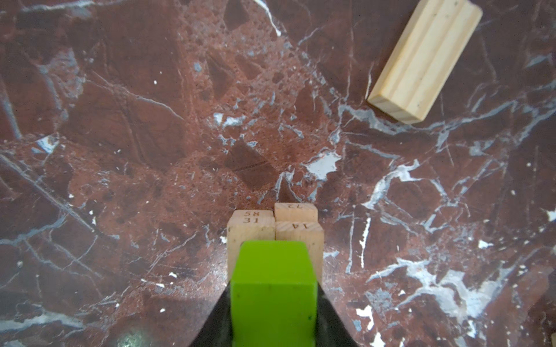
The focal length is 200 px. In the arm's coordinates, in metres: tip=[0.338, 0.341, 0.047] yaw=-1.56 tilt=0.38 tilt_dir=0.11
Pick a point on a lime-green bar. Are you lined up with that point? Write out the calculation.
Lime-green bar: pixel (274, 285)
Spot straight below the gripper: (268, 286)
Offset right in the picture: about 0.003 m
Offset up in the picture: about 0.017 m
Picture right, in the arm's axes = (cos(yaw), sin(yaw)) = (cos(-1.56), sin(-1.56)) = (0.011, -1.000)
Picture up, in the arm's axes = (-sin(yaw), cos(yaw)) = (1.000, 0.011)
Move = offset right * picture right + offset up * picture up = 0.003 * (0.011, -1.000) + 0.017 * (1.000, 0.011) = (0.017, -0.003) m
Target = tip + move = (0.338, 0.341) + (0.017, -0.003) = (0.355, 0.338) m
Length of the move = sqrt(0.017^2 + (-0.003)^2) = 0.017 m
Lined up (within 0.02 m)? 0.017 < 0.02, so yes
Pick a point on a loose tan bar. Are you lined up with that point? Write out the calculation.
Loose tan bar: pixel (424, 60)
Spot straight below the gripper: (268, 286)
Offset right in the picture: about 0.084 m
Offset up in the picture: about 0.107 m
Picture right, in the arm's axes = (cos(yaw), sin(yaw)) = (cos(-1.56), sin(-1.56)) = (0.011, -1.000)
Picture up, in the arm's axes = (-sin(yaw), cos(yaw)) = (1.000, 0.011)
Move = offset right * picture right + offset up * picture up = 0.084 * (0.011, -1.000) + 0.107 * (1.000, 0.011) = (0.108, -0.083) m
Target = tip + move = (0.338, 0.341) + (0.108, -0.083) = (0.446, 0.258) m
Length of the move = sqrt(0.108^2 + (-0.083)^2) = 0.136 m
Lined up (within 0.02 m)? 0.136 >= 0.02, so no
